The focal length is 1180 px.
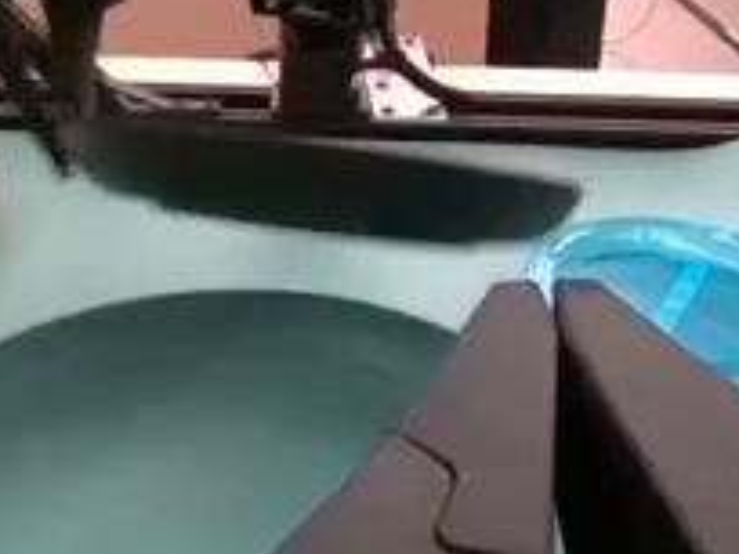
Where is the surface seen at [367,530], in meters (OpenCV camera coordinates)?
(0.000, 0.013, 0.064)

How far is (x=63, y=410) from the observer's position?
46.4cm

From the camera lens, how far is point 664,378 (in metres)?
0.08

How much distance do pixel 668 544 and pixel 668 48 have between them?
144.67 inches

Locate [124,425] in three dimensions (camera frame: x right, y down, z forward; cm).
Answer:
(-9.5, 5.7, 47.2)

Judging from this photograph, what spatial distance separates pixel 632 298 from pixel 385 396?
177mm

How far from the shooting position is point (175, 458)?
465 mm

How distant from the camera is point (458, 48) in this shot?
205.7 centimetres

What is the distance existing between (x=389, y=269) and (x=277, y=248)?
0.209 feet

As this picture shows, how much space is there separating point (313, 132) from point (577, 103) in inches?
8.03

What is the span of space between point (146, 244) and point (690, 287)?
0.29 metres

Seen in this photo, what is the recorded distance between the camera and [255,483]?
456 mm

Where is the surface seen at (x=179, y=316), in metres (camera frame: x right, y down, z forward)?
(-0.079, 0.016, 0.503)

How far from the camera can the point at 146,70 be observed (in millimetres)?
871

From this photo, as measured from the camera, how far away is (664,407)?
0.08 meters

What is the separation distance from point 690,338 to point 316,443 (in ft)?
0.67

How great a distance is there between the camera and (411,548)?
0.203ft

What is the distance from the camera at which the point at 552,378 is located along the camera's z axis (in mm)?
84
